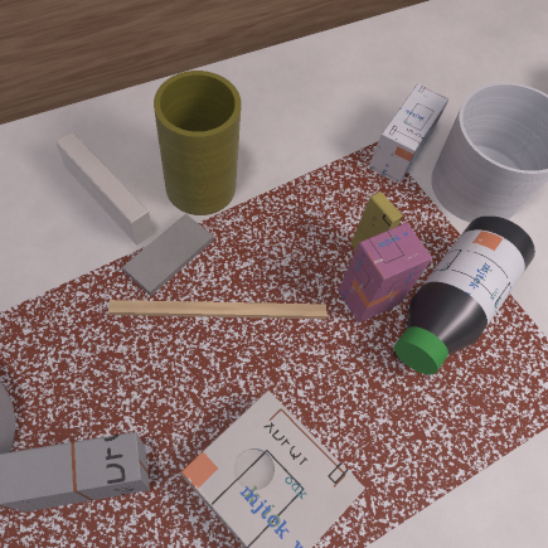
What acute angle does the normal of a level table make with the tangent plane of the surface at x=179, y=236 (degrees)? 90 degrees
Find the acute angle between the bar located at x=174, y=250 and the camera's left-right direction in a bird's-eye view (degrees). 49 degrees
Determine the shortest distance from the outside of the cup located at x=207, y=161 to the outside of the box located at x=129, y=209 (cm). 2.7 cm
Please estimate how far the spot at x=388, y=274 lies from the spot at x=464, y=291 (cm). 5.6 cm
